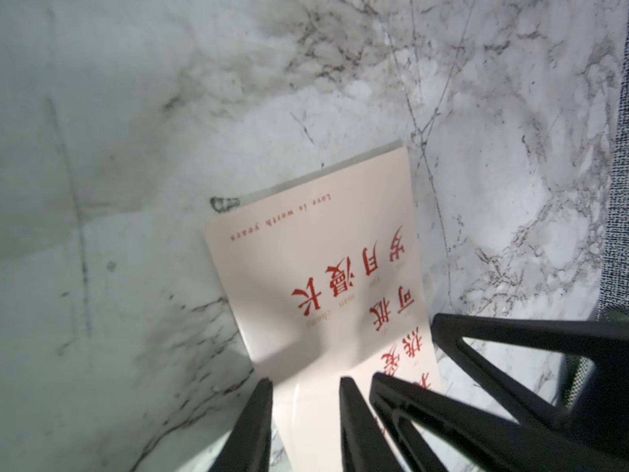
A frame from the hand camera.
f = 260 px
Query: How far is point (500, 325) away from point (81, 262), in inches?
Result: 5.9
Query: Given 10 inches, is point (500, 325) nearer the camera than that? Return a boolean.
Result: true
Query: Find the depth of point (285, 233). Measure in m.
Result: 0.086
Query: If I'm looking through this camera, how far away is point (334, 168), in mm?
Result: 95
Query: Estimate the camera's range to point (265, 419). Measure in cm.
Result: 7.5
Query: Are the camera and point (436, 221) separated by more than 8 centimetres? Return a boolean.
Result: true
